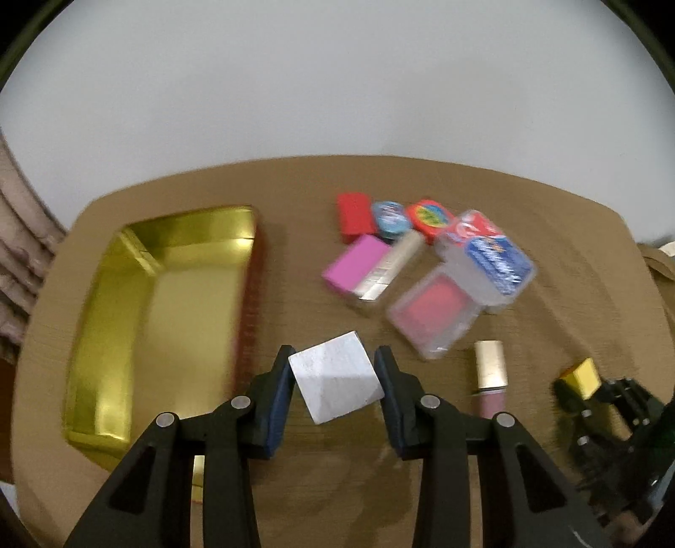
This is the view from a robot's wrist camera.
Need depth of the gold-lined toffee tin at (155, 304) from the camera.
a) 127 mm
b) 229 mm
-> b) 229 mm
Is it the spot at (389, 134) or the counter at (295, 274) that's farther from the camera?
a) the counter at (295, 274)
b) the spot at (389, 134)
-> b) the spot at (389, 134)
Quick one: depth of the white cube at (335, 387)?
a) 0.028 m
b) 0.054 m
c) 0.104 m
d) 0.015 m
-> c) 0.104 m
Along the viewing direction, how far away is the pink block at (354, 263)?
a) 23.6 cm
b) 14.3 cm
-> a) 23.6 cm
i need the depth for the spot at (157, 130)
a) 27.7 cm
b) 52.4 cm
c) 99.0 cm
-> a) 27.7 cm
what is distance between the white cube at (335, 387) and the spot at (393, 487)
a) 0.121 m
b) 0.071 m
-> a) 0.121 m
